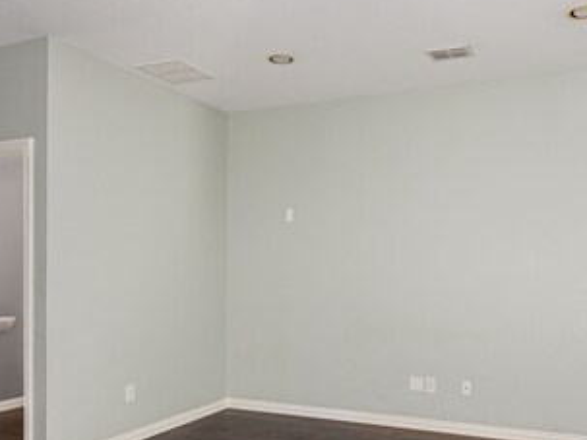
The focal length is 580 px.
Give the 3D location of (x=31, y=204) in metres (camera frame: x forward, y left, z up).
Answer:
(3.82, 1.56, 0.07)

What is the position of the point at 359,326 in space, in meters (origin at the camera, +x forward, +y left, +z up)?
(4.67, -0.55, -0.88)

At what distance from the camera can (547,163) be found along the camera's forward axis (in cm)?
403

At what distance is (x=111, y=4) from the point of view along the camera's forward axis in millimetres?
3369

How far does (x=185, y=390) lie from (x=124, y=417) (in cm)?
65

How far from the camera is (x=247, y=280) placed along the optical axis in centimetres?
526

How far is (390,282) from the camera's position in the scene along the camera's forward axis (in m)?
4.58

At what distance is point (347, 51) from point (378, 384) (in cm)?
253

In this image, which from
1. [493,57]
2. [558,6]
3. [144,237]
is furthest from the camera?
[144,237]

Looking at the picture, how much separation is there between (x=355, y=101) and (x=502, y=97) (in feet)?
3.94

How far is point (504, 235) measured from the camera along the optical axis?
4.14m

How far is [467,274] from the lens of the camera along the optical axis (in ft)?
14.0

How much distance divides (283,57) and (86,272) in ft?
6.30

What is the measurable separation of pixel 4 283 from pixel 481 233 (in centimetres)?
441

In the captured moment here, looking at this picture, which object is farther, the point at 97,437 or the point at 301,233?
the point at 301,233

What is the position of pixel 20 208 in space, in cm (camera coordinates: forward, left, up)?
(590, 252, 8)

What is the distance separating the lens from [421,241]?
14.7ft

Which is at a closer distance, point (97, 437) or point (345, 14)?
point (345, 14)

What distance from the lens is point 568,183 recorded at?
3.95 meters

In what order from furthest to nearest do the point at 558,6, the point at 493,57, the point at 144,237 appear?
the point at 144,237 > the point at 493,57 > the point at 558,6

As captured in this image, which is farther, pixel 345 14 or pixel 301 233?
pixel 301 233

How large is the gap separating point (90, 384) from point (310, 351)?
1738 millimetres

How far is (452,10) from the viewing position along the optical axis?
3180 millimetres
